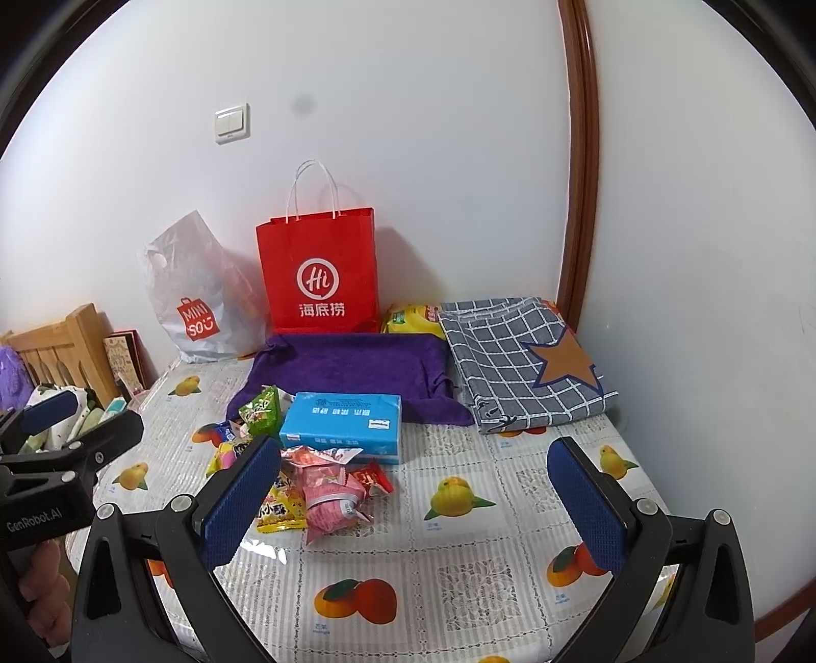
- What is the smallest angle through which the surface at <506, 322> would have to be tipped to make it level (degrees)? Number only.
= 29
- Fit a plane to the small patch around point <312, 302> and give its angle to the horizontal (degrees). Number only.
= 90
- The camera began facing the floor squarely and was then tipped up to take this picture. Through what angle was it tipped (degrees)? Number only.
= 62
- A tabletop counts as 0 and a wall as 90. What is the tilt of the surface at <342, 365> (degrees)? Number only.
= 1
